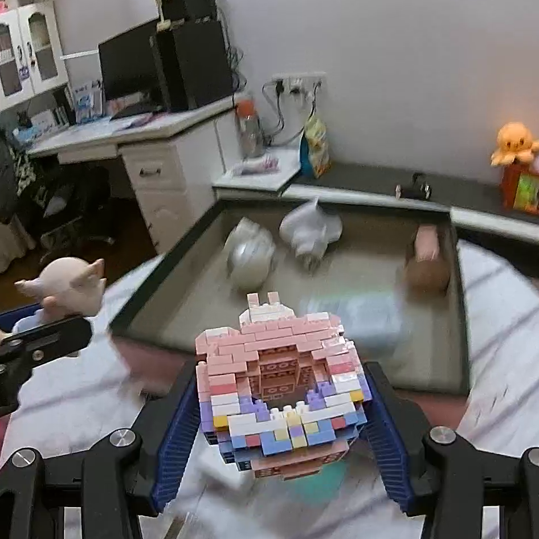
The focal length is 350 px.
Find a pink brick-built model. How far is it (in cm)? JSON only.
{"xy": [274, 430], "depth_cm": 8.9}
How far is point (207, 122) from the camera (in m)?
1.250
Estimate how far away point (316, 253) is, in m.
0.370
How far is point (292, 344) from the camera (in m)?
0.108
